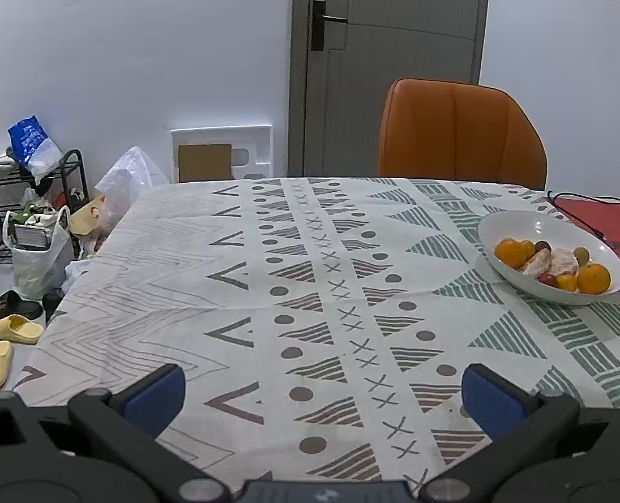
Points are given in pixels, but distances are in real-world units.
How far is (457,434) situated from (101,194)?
1.81 metres

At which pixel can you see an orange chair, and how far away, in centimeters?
(461,139), 99.5 centimeters

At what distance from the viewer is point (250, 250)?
49.1 cm

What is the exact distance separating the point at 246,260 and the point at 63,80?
1770 mm

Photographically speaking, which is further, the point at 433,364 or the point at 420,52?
the point at 420,52

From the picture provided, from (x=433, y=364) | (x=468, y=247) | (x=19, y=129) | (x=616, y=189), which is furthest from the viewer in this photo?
(x=19, y=129)

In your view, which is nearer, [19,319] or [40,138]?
[19,319]

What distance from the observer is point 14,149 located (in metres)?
1.50

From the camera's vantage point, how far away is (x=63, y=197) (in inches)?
67.72

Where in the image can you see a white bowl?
(529, 225)

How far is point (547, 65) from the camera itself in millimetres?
1272

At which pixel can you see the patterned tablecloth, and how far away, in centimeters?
(308, 286), 44.1 centimeters

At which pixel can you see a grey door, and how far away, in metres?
(390,26), 1.660 metres

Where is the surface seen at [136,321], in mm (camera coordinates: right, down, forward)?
(-168, 66, 378)

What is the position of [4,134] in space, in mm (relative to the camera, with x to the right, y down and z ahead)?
(-1553, -608, 1661)

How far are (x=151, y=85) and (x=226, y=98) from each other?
0.35 meters

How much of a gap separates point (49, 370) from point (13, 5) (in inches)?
80.63

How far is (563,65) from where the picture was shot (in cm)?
118.2

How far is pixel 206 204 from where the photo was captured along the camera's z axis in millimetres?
616

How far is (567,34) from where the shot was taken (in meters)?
1.12

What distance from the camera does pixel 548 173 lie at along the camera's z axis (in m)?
1.35
